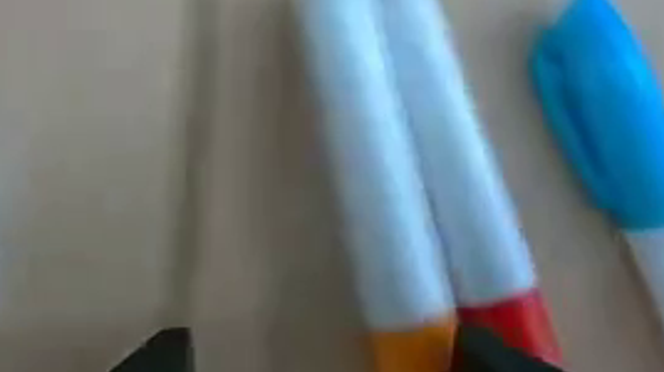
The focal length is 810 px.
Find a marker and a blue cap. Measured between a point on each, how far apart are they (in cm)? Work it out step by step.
Marker: at (390, 229), depth ≈ 11.4 cm
Blue cap: at (598, 88), depth ≈ 12.1 cm
Offset in the image plane ≈ 3.9 cm
Depth offset = 12.1 - 11.4 = 0.7 cm
Total distance = √(offset in the image plane² + depth offset²) = √(3.9² + 0.7²) = 4.0 cm
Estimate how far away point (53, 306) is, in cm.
11.1
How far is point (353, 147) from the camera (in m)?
0.12
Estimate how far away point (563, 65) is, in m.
0.12
